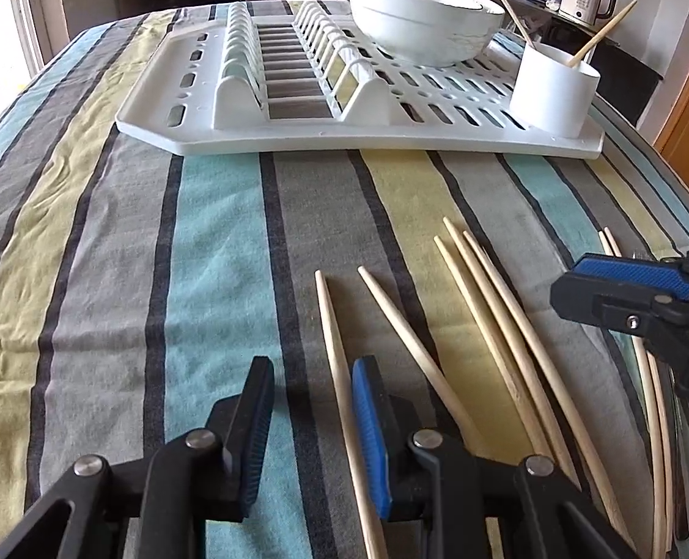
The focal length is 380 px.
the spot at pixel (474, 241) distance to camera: 17.7 centimeters.
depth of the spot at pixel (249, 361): 12.9 centimeters.
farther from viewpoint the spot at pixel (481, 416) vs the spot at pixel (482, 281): The spot at pixel (482, 281).
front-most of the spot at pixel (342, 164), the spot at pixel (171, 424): The spot at pixel (171, 424).
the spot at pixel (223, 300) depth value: 14.2 centimeters.
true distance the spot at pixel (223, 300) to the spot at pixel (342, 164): 10.5 centimeters.
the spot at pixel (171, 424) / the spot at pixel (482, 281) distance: 13.9 centimeters.
